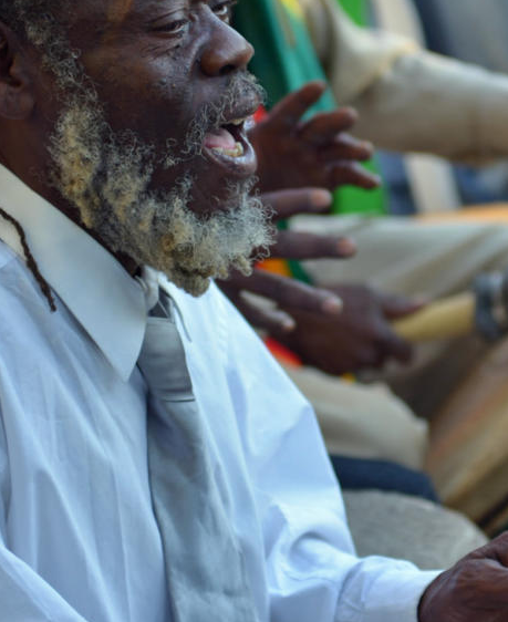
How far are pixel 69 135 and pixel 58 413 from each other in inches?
11.7

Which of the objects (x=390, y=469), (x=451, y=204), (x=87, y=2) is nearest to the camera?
(x=87, y=2)

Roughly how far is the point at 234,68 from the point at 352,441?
125cm

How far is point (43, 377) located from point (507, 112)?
6.63 ft

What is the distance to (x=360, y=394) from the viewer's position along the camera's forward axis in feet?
9.85

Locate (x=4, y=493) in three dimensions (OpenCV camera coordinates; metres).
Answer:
(-0.25, 0.18, 1.60)

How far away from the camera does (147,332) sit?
68.8 inches

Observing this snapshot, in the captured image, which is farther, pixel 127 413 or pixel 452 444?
pixel 452 444

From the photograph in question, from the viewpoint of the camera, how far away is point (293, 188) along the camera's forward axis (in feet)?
8.55

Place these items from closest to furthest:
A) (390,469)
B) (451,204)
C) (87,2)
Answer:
(87,2)
(390,469)
(451,204)

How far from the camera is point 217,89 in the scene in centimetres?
174

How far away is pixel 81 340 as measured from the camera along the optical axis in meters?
1.70

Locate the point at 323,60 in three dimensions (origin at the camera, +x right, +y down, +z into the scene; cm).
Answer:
(15, -56, 352)

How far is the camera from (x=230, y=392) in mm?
1960

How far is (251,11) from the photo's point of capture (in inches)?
127

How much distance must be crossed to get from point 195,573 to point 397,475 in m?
0.95

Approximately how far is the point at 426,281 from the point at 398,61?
1.62ft

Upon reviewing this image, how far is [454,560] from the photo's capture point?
228 centimetres

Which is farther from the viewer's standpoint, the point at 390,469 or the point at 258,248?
the point at 390,469

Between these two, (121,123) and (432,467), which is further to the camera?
(432,467)

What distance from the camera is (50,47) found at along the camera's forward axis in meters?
1.68

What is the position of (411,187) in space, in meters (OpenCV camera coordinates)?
(0.43, -0.34, 4.29)

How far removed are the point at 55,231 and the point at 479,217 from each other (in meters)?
2.09
